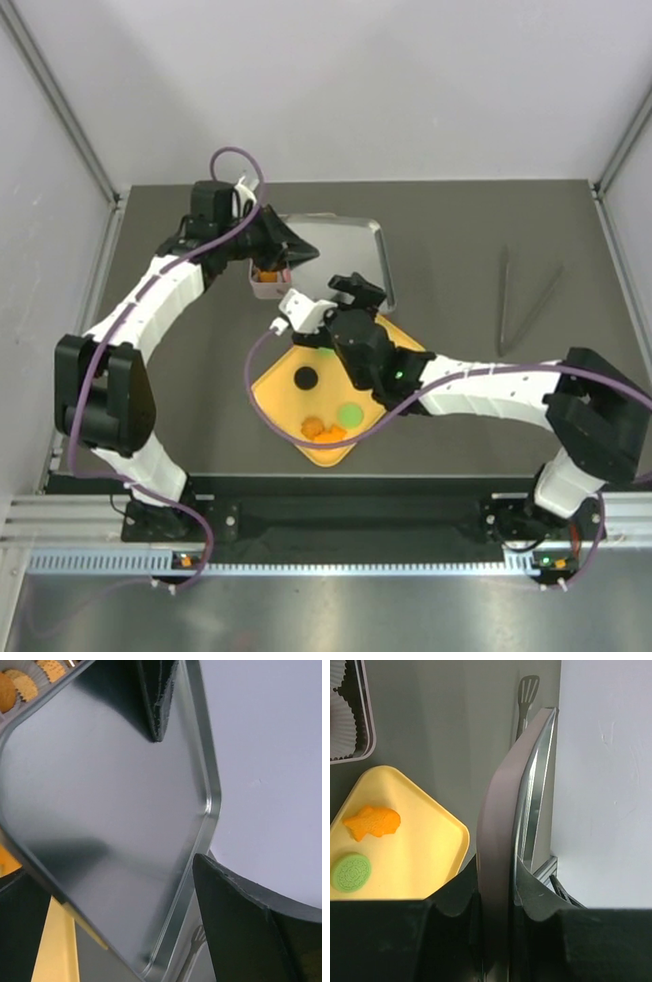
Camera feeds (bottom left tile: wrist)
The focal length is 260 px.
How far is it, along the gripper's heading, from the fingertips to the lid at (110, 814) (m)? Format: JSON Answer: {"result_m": 0.008}
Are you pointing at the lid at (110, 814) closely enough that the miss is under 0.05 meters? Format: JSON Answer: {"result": true}
